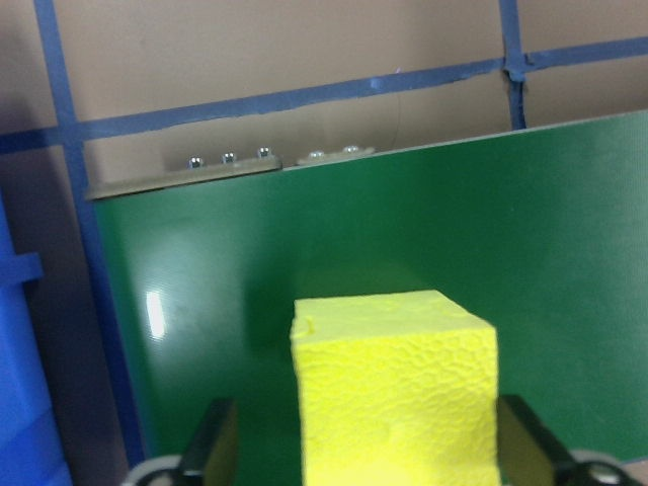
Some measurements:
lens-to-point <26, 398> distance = 0.23 metres
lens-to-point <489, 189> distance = 0.20 metres
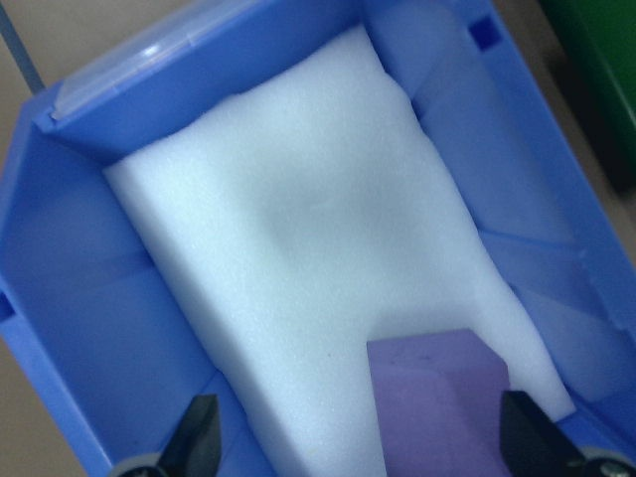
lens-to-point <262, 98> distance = 0.25 metres
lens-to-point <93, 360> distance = 0.19 metres
